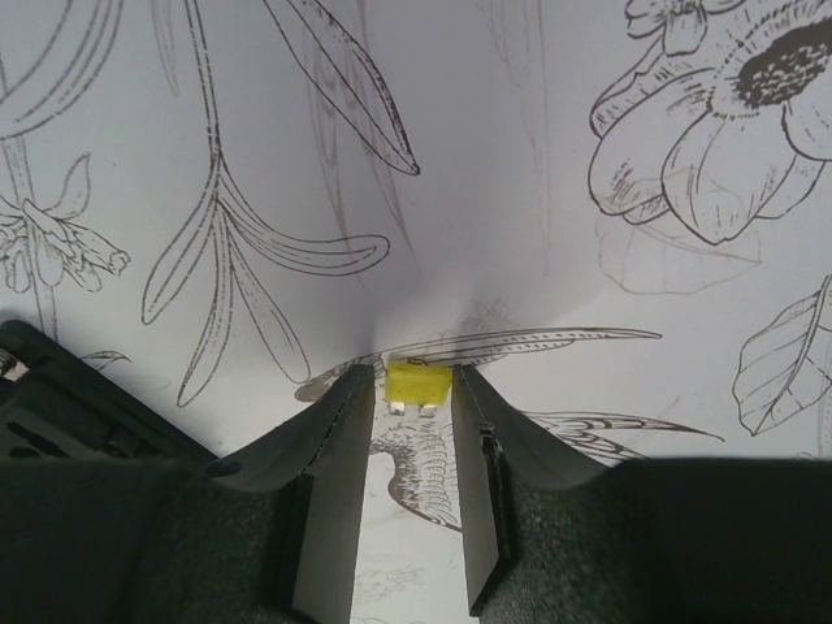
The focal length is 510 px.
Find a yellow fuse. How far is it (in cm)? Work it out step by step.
Position in the image: (414, 384)
Opposite edges: (416, 405), (420, 364)
Apparent span = √((420 - 416)² + (405 - 364)²) = 41 px
Physical span ≈ 1.3 cm
Distance = focal length · physical span / apparent span = 510 · 1.3 / 41 = 16.2 cm
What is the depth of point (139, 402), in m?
0.152
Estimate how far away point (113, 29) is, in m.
0.105
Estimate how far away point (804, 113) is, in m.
0.122
